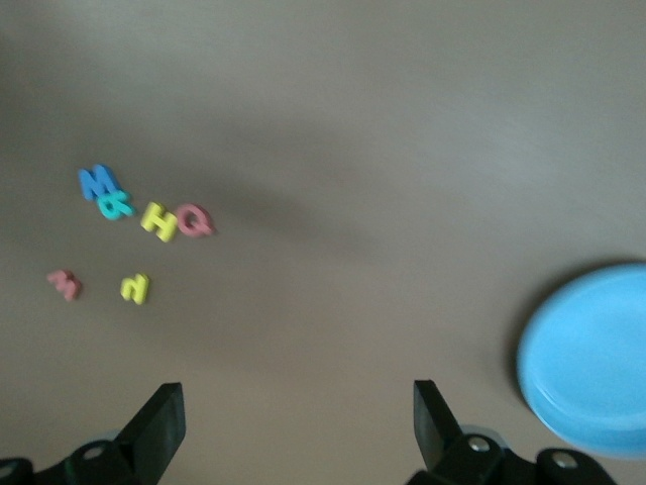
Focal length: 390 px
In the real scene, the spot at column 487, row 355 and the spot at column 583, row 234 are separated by 15 centimetres, point to point.
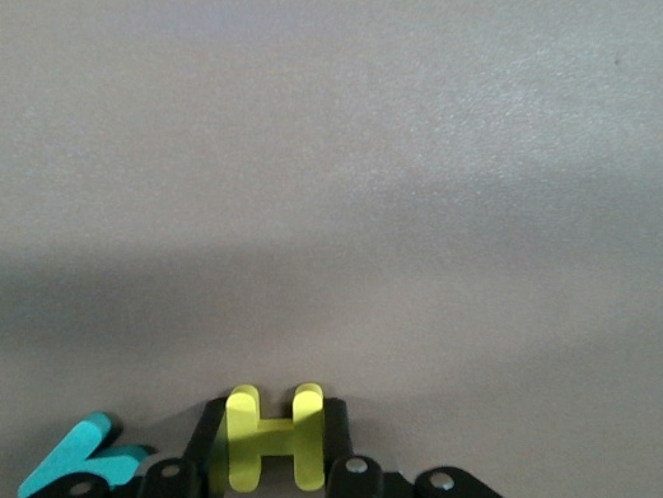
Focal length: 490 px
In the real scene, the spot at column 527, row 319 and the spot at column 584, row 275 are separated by 2 centimetres, point to point.
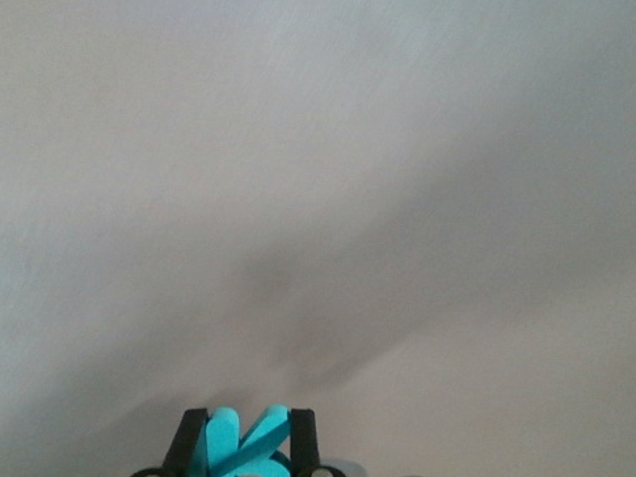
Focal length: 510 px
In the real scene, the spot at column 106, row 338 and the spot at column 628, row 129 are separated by 22 centimetres, point to point.
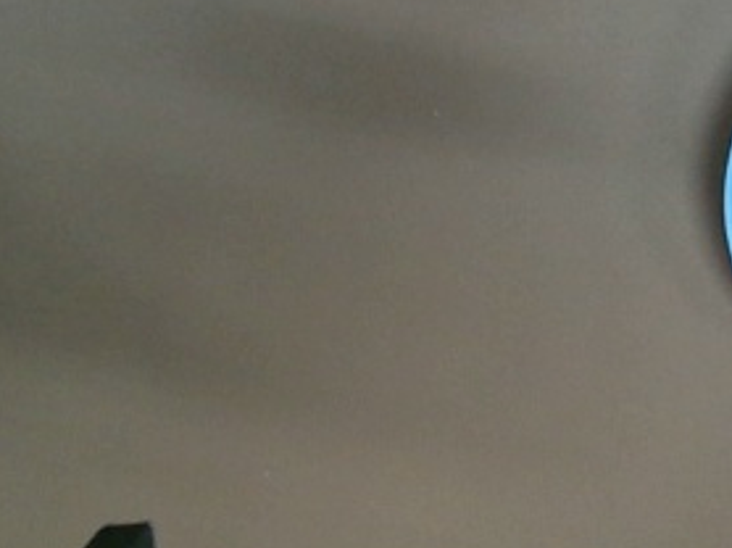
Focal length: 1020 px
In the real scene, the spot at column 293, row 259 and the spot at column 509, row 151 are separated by 11 centimetres, point to point.
